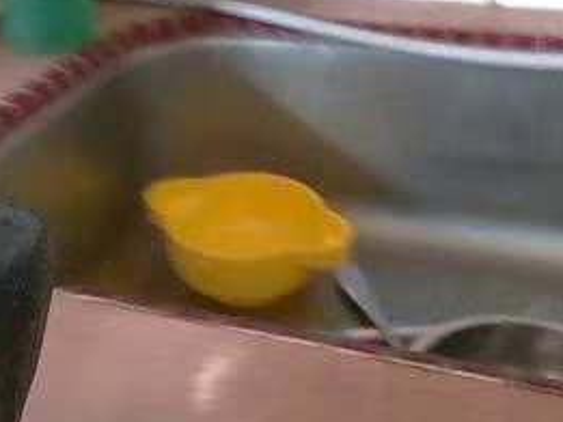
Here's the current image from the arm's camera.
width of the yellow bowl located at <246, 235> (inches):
5
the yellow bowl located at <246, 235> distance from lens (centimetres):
57
